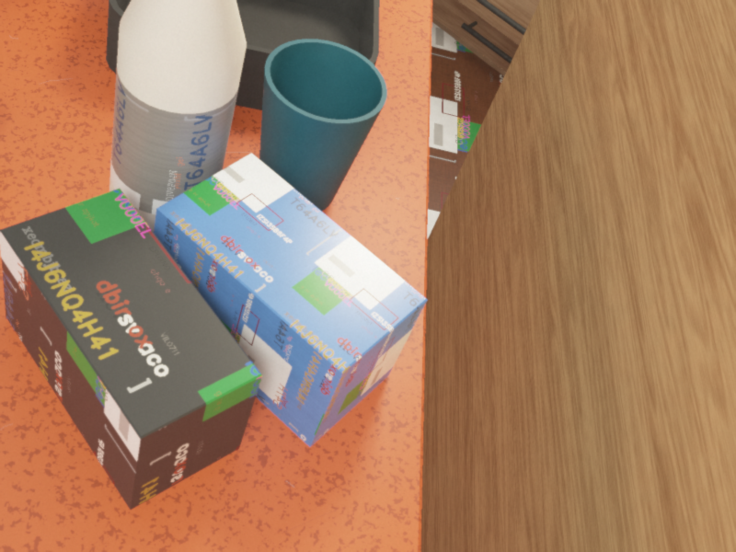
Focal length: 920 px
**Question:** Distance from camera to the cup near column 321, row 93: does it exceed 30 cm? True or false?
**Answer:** true

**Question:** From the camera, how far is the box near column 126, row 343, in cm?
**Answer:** 40.3

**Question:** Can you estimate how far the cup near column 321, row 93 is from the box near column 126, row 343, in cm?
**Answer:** 23.1

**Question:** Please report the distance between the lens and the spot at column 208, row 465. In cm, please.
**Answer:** 45.4

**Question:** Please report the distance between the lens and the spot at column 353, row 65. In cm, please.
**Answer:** 54.9

